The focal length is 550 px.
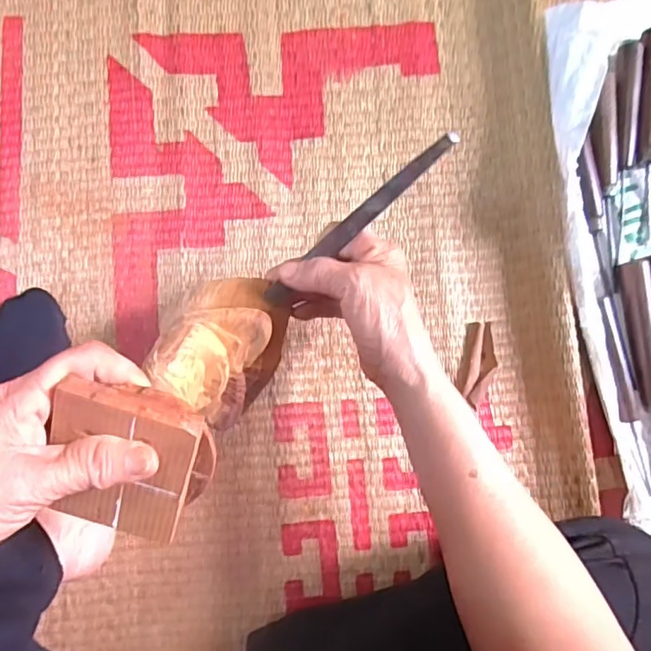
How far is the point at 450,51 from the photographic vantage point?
18.97 inches

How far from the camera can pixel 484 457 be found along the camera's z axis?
1.078 feet

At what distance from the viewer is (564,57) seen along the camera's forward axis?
1.430 feet

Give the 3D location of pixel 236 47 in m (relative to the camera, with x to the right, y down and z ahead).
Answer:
(-0.077, -0.242, 0.481)

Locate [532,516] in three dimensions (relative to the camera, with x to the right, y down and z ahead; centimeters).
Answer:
(12.0, 11.1, 32.3)

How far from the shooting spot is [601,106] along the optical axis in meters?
0.459

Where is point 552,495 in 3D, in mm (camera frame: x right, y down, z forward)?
(184, 138, 449)

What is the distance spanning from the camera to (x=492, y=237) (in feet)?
1.539

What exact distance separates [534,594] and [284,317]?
0.762 ft

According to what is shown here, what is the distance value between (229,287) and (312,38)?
0.246m

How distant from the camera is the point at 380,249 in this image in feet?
1.176

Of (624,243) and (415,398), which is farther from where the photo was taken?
(624,243)

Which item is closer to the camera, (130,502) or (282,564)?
(130,502)

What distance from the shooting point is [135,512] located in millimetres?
285

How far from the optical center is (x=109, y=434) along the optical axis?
0.260 meters

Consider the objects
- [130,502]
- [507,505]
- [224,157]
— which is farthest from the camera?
[224,157]

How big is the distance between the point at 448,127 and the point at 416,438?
27.9 centimetres

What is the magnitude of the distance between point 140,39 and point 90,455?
0.383 metres

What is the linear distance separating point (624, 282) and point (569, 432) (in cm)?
13.1

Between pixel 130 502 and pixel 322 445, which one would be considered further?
pixel 322 445

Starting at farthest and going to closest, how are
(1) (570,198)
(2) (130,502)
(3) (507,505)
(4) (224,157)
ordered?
(4) (224,157) > (1) (570,198) > (3) (507,505) > (2) (130,502)

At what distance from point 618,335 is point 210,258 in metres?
0.342

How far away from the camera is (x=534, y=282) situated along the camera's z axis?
45.0 cm
